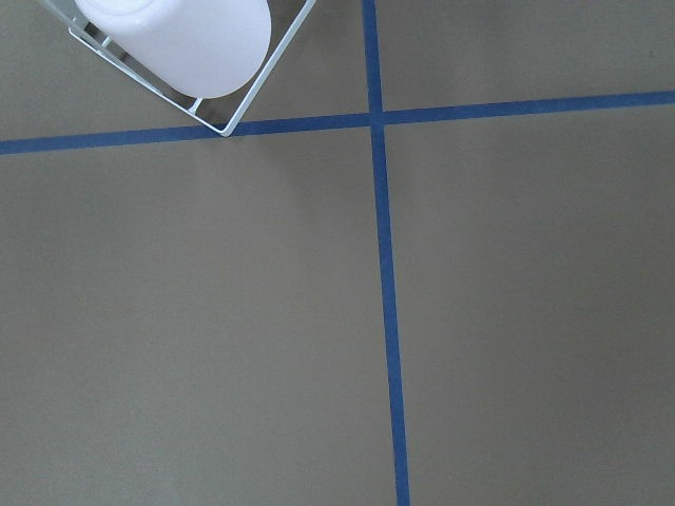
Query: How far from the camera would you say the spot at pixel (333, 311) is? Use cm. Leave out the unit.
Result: 37.4
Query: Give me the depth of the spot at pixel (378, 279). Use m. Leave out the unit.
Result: 0.373
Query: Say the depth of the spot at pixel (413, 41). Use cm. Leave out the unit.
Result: 36.5
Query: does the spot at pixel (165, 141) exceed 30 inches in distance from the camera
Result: no
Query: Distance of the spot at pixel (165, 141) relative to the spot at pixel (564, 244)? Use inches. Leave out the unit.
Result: 12.3
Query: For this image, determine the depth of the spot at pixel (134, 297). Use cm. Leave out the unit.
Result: 37.4
